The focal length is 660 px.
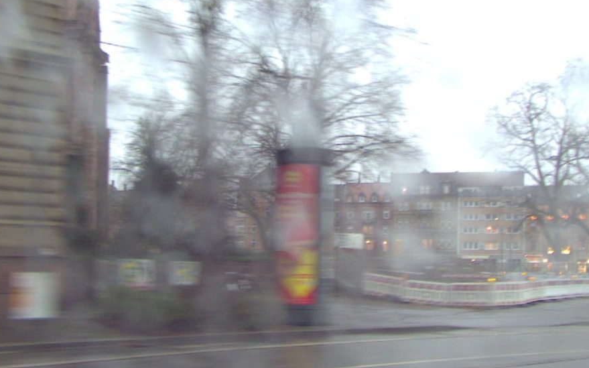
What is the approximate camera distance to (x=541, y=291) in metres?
34.8

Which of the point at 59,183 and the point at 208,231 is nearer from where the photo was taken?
the point at 208,231

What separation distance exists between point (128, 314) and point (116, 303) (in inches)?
50.3

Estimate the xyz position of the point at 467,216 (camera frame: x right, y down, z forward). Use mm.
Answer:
(7895, 1485, 31368)

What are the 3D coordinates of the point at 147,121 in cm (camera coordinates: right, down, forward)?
(-551, -221, 2453)

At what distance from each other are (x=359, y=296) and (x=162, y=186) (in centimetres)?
1195

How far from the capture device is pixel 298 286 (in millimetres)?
16689

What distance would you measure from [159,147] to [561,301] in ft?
81.1

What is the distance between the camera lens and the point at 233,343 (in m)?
14.6

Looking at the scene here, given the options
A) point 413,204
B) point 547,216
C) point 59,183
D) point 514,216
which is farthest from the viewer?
point 547,216

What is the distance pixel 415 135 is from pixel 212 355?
2556 centimetres

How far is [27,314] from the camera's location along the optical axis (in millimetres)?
12049

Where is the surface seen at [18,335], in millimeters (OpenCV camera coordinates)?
(-5488, 2861, 12443)

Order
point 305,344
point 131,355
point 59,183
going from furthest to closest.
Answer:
point 59,183
point 305,344
point 131,355

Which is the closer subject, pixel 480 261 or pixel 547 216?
pixel 480 261

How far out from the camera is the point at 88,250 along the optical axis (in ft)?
81.1

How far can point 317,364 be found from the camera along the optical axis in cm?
1635

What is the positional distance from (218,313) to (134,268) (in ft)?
26.7

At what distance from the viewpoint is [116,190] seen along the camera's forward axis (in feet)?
81.2

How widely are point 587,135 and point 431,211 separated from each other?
34291 millimetres

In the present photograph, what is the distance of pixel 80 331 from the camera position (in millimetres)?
13530

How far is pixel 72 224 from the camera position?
73.5 feet

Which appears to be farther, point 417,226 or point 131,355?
point 417,226
